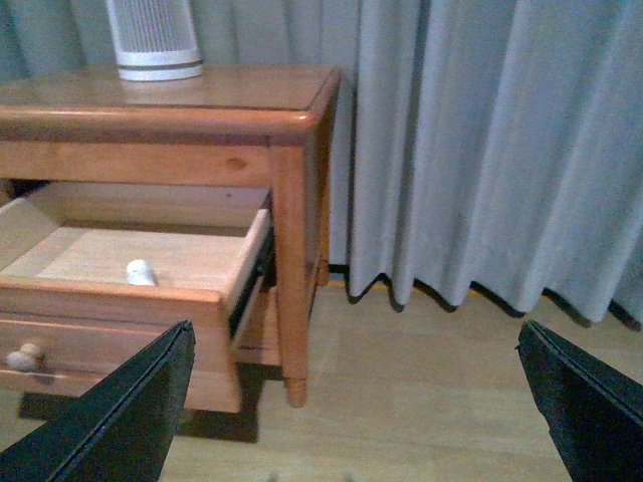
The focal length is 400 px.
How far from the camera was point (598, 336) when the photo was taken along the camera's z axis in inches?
33.41

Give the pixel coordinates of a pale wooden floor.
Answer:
(422, 382)

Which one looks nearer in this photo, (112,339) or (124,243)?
(112,339)

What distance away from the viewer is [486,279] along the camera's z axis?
35.96 inches

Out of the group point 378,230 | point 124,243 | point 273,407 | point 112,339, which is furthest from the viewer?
point 378,230

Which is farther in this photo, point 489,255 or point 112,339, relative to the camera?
point 489,255

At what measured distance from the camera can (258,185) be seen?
0.478m

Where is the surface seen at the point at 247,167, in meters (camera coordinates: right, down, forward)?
(-0.086, -0.092, 0.467)

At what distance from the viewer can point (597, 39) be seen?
24.14 inches

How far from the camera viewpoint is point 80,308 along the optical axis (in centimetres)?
32.5

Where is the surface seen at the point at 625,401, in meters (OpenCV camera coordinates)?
(0.054, 0.028, 0.071)

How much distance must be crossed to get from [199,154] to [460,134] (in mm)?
501

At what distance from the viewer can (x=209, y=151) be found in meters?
0.458

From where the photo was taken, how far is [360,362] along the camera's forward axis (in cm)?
79.5

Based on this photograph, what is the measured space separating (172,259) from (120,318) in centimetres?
20.6

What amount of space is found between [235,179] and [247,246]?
103mm

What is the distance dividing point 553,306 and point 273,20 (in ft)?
2.822

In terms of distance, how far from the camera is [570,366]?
0.082 m
